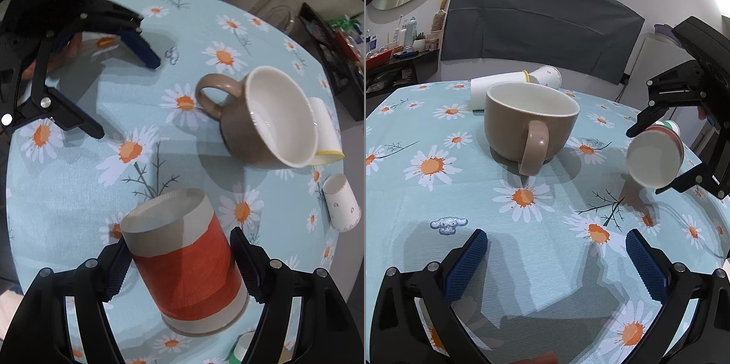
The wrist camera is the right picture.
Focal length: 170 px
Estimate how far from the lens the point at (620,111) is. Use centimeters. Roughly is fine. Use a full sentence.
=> The z-distance from the camera to the point at (620,111) is 49 cm.
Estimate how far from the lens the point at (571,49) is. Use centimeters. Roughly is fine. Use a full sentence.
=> The z-distance from the camera to the point at (571,49) is 79 cm.
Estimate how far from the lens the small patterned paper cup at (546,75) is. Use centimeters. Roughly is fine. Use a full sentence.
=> The z-distance from the camera to the small patterned paper cup at (546,75) is 33 cm.
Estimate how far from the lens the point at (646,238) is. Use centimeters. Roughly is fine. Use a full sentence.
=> The z-distance from the camera to the point at (646,238) is 15 cm.
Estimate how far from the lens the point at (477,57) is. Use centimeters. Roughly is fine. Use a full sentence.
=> The z-distance from the camera to the point at (477,57) is 68 cm.
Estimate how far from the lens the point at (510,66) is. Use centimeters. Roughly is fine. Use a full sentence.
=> The z-distance from the camera to the point at (510,66) is 78 cm.
